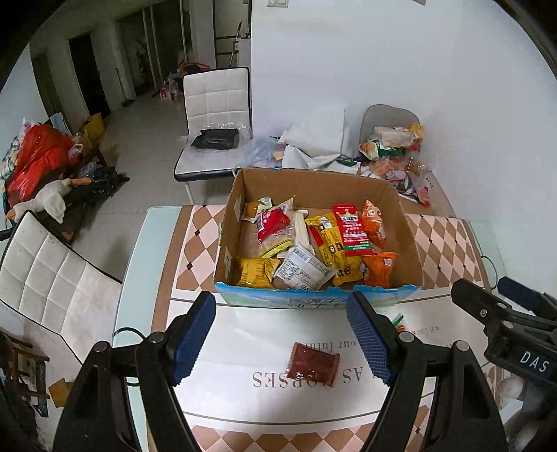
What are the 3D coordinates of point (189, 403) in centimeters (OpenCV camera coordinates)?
(-15.7, 28.8, 25.9)

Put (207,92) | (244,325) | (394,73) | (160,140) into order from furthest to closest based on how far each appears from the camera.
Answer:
1. (160,140)
2. (207,92)
3. (394,73)
4. (244,325)

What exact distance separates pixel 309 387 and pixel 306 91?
1.113 metres

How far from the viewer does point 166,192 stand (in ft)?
4.718

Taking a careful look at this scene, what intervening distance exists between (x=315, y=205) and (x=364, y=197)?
11.6 centimetres

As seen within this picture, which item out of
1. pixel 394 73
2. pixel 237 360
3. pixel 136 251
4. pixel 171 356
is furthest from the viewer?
pixel 394 73

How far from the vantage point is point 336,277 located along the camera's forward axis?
1.211ft

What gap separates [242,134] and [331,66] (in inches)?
24.61

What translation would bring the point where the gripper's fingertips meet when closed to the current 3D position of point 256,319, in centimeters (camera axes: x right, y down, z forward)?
(-4.3, 11.1, 22.5)

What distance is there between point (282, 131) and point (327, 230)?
842mm

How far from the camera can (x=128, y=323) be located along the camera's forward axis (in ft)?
1.063

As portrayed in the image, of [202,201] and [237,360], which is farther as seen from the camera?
[202,201]

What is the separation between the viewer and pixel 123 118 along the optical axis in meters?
2.327

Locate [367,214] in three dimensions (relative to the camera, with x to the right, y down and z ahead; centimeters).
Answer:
(18.2, -4.5, 42.1)

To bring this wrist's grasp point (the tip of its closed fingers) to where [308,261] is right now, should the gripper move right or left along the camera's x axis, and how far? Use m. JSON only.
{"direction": "right", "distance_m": 0.050}

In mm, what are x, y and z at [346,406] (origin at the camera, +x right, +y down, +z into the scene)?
(114, 295, 269)

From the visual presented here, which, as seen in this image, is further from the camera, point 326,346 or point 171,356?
point 326,346

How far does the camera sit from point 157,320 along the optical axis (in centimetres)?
33.6

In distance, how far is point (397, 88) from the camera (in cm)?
76.4

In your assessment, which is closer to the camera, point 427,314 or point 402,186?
point 427,314

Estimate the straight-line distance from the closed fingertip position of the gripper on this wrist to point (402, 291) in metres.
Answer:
0.246

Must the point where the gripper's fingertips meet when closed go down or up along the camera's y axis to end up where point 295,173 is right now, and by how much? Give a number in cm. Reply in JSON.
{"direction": "up", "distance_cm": 15.9}

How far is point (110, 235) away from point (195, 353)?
1.656 m

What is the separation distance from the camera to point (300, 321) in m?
0.356

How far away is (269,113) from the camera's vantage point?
0.963 m

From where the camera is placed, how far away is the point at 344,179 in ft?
1.363

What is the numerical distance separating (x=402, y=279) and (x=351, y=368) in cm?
18.6
